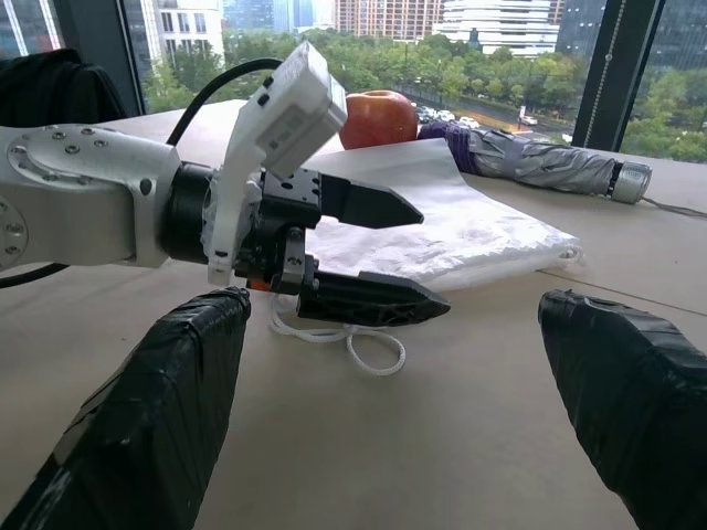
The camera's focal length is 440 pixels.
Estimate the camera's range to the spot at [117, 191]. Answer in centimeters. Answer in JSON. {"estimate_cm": 18.2}
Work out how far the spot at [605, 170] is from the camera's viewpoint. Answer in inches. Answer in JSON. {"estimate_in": 16.8}
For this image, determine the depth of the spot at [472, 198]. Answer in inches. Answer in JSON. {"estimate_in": 16.7}
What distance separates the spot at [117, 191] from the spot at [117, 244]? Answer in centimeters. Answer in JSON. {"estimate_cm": 2.5}
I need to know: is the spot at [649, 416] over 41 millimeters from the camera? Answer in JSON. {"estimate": true}
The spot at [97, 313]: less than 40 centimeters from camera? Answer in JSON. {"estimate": true}
